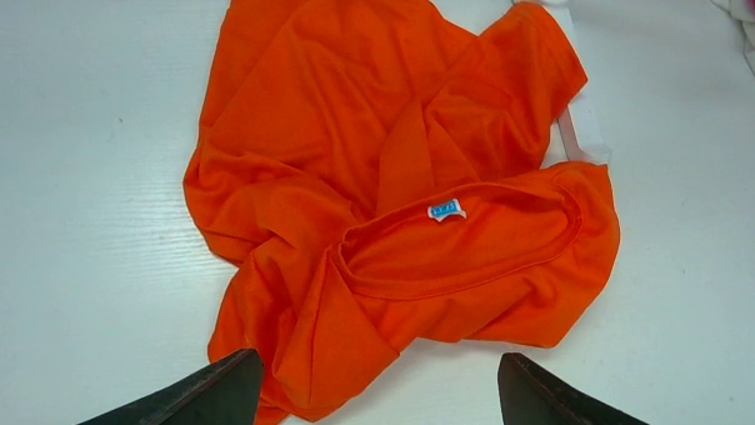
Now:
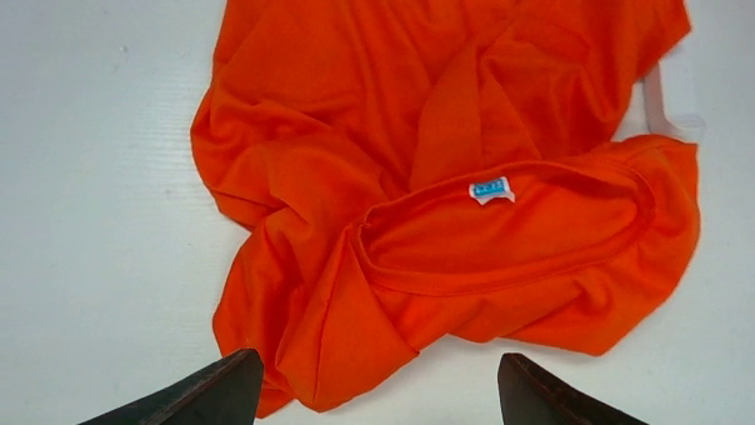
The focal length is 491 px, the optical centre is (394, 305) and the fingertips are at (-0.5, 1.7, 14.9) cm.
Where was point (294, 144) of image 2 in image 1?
[276, 184]
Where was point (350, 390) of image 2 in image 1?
[342, 393]
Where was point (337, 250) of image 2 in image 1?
[321, 267]
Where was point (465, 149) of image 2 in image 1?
[420, 181]
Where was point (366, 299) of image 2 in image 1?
[351, 305]
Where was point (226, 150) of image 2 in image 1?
[215, 196]
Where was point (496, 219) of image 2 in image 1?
[453, 234]
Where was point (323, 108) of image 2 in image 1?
[296, 157]
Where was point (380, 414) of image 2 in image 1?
[369, 422]
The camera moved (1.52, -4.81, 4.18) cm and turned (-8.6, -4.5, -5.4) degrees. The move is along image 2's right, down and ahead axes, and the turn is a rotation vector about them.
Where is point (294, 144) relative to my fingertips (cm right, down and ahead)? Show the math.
Same point in image 1: (276, 184)
Lens distortion: small
Corrected for the turn = (276, 184) rotated by (8.6, 4.5, 5.4) degrees = (327, 95)
Shift in y = 95 − 144 = -49 px
Pixels from centre = 95 − 305 = -210 px
Depth = (focal length × move down − pixels from centre × move ahead) ÷ shift = (491 × (-4.81) − (-210) × 4.18) ÷ (-49) = (-2361.71 − (-877.8)) ÷ (-49) = -1483.91 ÷ (-49) = 30.3 cm
Right of the camera = (x − centre x) × depth ÷ focal length = (294 − 394) × 30.3 ÷ 491 = -6.2 cm
Down from the camera = (y − centre y) × depth ÷ focal length = (144 − 305) × 30.3 ÷ 491 = -9.9 cm
From the fingertips = (right, down, depth) − fingertips = (-6.2, -9.9, 30.3) − (-0.5, 1.7, 14.9) = (-5.7, -11.6, 15.4) cm
Would closing now pinch that exact spot? no
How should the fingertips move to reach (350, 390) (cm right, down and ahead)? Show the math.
Same point in image 1: (342, 393)
Lens distortion: small
Corrected for the turn = (342, 393) rotated by (8.6, 4.5, 5.4) degrees = (377, 315)
Shift in y = 315 − 390 = -75 px
Pixels from centre = 315 − 305 = 10 px
Depth = (focal length × move down − pixels from centre × move ahead) ÷ shift = (491 × (-4.81) − 10 × 4.18) ÷ (-75) = (-2361.71 − 41.8) ÷ (-75) = -2403.51 ÷ (-75) = 32.0 cm
Right of the camera = (x − centre x) × depth ÷ focal length = (350 − 394) × 32.0 ÷ 491 = -2.9 cm
Down from the camera = (y − centre y) × depth ÷ focal length = (390 − 305) × 32.0 ÷ 491 = 5.5 cm
From the fingertips = (right, down, depth) − fingertips = (-2.9, 5.5, 32.0) − (-0.5, 1.7, 14.9) = (-2.4, 3.8, 17.1) cm
Would closing now pinch that exact spot? no
